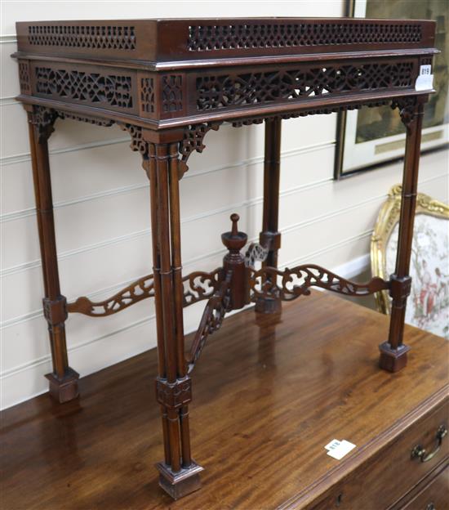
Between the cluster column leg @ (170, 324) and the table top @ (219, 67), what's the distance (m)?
0.40m
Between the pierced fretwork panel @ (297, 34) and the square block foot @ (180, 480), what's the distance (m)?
0.74m
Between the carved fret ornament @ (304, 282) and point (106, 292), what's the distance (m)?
0.40m
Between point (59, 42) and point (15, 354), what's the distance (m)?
0.62m
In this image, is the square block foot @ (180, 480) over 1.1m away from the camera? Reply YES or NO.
YES
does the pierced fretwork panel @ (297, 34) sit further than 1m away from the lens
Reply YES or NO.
YES
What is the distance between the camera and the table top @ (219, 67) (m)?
1.44m
